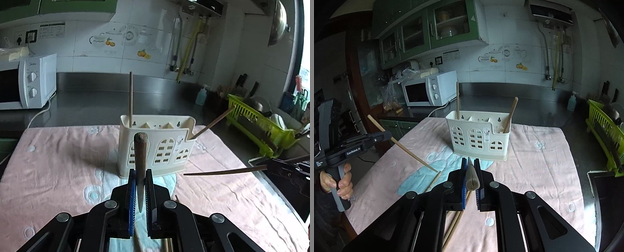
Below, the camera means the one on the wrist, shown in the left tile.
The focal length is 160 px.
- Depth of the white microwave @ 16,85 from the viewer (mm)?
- approximately 480 millimetres
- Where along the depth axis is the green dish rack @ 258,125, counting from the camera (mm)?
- approximately 682 millimetres
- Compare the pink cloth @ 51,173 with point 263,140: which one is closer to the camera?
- the pink cloth @ 51,173
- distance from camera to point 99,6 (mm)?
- approximately 506 millimetres
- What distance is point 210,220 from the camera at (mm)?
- approximately 64 millimetres
